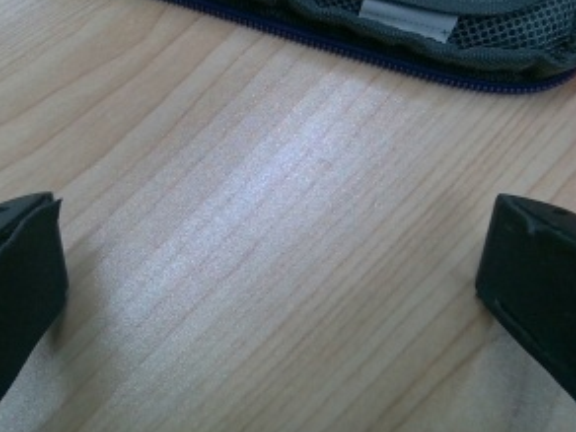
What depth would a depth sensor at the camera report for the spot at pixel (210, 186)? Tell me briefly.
Looks like 10.6 cm.
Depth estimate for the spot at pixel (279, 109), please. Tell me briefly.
About 11.8 cm.
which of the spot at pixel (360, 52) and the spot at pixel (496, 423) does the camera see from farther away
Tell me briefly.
My answer is the spot at pixel (360, 52).
